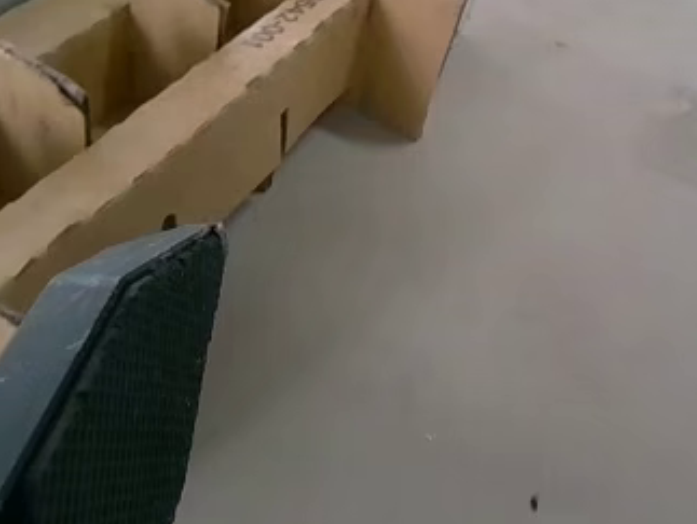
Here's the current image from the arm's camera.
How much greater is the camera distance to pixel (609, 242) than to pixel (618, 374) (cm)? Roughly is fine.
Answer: 3 cm
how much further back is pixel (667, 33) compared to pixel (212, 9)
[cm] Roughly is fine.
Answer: 11 cm
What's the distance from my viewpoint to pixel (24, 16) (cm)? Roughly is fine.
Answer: 20 cm
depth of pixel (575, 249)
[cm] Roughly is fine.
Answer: 23 cm
